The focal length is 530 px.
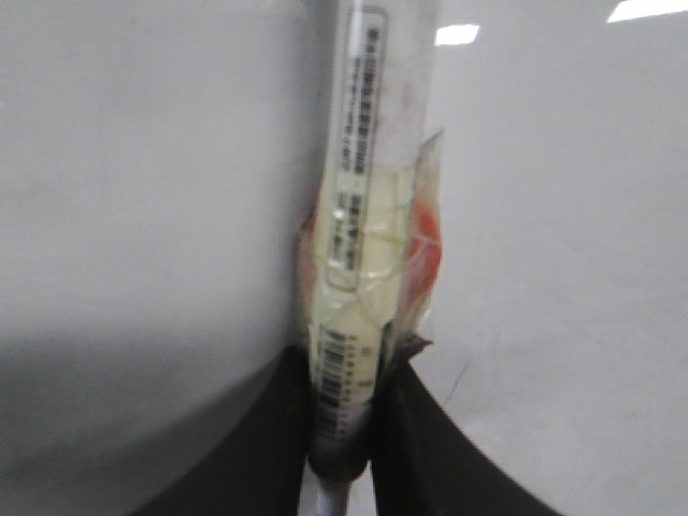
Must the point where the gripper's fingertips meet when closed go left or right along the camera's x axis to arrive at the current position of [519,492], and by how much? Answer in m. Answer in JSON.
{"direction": "right", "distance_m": 0.022}

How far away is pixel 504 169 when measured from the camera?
11.4 centimetres

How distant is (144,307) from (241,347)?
2.2 cm

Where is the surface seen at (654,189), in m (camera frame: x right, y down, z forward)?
(0.071, -0.011, 0.122)

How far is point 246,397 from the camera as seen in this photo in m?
0.120

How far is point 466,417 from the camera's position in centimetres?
13.5

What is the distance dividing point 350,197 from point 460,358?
6.4cm

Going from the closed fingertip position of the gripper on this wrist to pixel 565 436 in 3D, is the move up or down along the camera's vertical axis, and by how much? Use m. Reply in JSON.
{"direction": "down", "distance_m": 0.021}

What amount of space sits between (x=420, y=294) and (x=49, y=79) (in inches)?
3.07

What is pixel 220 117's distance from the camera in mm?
100

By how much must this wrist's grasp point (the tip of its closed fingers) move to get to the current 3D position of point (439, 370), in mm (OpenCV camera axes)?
(23, -1, 12)

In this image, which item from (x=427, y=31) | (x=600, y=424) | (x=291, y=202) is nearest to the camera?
(x=427, y=31)

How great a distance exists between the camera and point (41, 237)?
10.2 cm

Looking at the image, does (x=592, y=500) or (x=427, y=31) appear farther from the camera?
(x=592, y=500)

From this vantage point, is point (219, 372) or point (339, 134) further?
point (219, 372)

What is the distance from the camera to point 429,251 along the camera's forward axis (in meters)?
0.103

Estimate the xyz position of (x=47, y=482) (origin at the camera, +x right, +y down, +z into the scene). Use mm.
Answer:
(-66, 55, 119)

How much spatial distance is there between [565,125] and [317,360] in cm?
7.2

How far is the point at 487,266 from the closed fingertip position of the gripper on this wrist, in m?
0.043

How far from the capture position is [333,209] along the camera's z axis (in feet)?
0.281

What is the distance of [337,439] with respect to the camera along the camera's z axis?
10.1 cm

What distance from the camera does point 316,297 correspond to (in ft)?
0.307

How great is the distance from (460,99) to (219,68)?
0.156 feet

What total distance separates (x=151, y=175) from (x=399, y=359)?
60 mm

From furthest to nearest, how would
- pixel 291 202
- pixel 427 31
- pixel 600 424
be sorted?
pixel 600 424, pixel 291 202, pixel 427 31

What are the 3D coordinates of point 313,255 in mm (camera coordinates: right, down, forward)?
(-6, 3, 94)

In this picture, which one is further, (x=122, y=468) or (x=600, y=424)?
(x=600, y=424)
